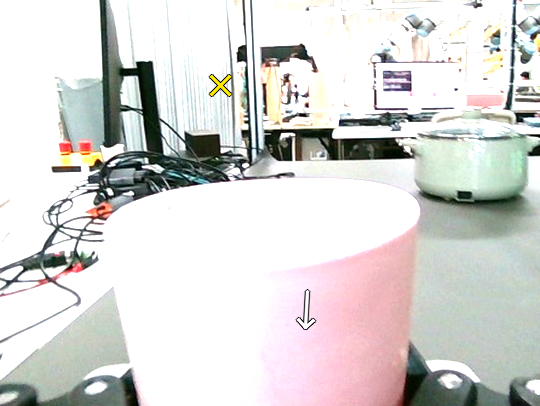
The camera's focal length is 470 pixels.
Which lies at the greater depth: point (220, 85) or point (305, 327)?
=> point (220, 85)
